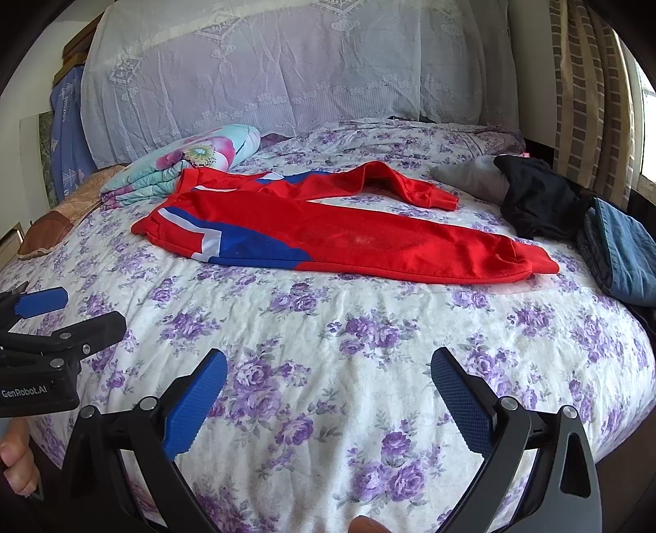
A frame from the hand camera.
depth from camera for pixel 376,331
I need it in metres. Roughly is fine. 0.19
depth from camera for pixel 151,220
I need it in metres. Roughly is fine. 0.35
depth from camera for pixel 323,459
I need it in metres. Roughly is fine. 0.11
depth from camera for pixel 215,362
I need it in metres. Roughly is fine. 0.10
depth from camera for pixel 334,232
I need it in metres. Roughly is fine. 0.32
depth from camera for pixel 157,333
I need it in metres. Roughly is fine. 0.19
